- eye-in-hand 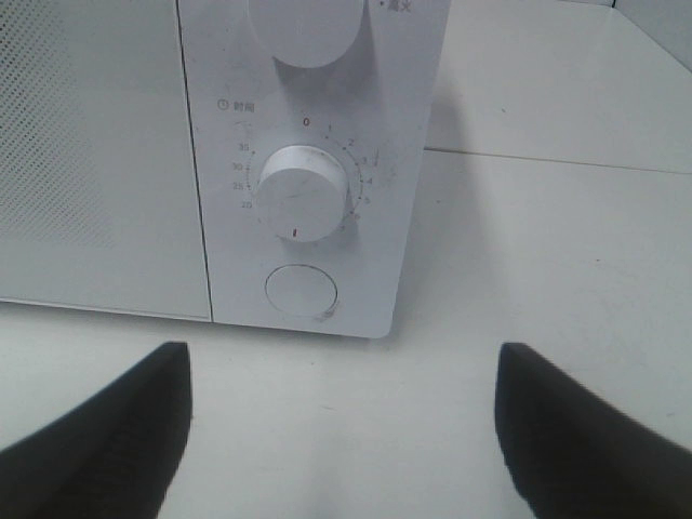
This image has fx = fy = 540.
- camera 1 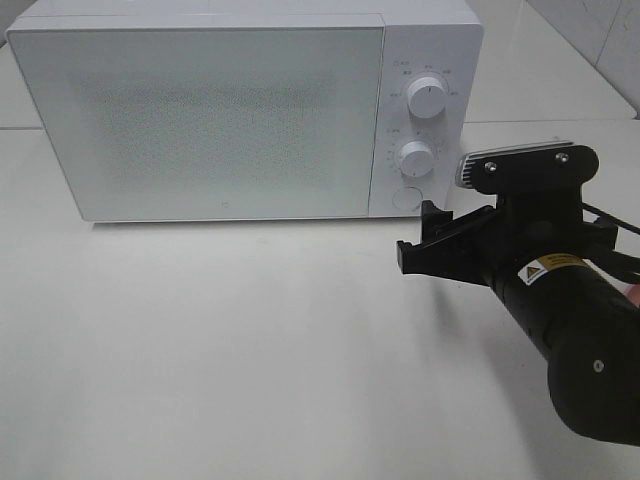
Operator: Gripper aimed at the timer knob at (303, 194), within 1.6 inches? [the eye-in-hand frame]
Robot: yes
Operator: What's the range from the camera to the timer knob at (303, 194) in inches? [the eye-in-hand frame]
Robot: approximately 8.3 inches
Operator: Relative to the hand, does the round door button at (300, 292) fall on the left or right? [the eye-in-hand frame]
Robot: left
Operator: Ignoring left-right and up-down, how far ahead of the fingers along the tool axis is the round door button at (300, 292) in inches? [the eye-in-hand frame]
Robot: approximately 5.4 inches
